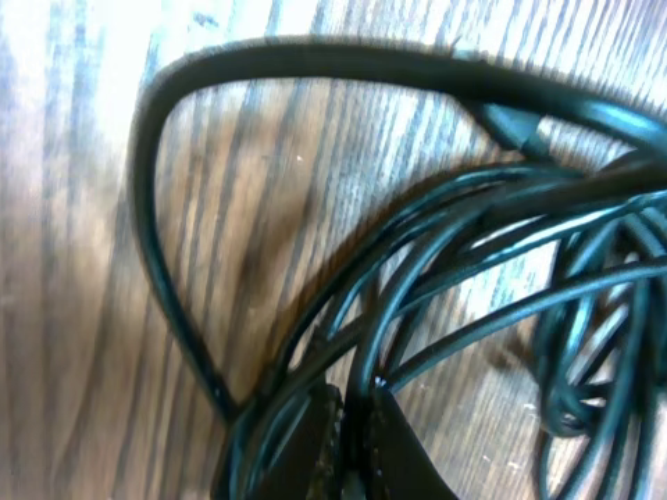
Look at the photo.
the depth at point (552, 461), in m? 0.146 metres.
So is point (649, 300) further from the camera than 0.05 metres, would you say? Yes.
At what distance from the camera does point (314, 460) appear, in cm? 6.3 centimetres.
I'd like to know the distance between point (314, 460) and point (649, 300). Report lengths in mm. 111 millimetres.
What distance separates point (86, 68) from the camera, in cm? 10.0 centimetres.
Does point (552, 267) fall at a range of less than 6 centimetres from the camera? No.
